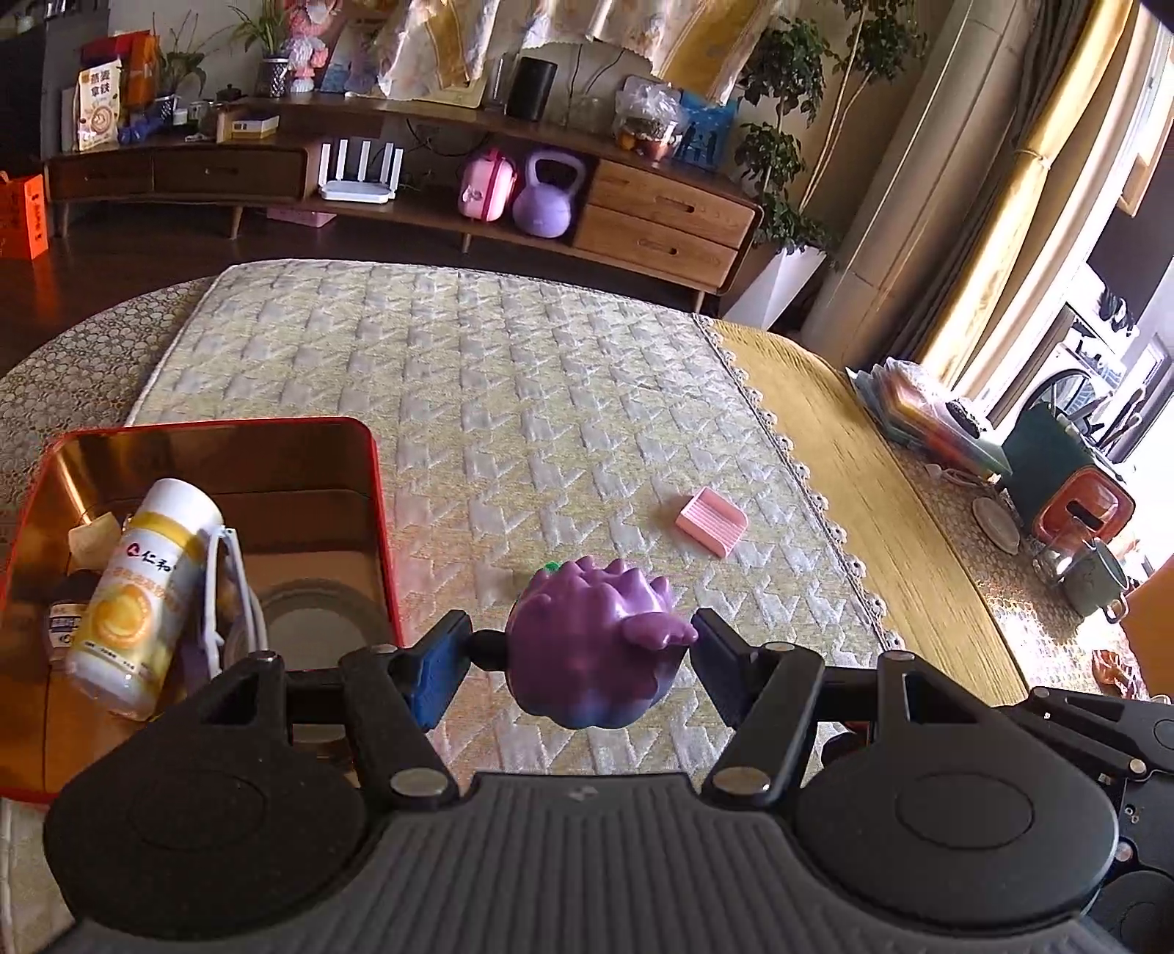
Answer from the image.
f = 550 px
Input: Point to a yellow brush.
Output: I don't see a yellow brush.
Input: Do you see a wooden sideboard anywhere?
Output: yes
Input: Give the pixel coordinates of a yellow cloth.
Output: [880, 514]
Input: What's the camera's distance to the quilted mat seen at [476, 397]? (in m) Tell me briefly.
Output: I'd say 0.390 metres.
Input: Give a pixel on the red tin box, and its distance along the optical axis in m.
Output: [369, 470], 0.248 metres
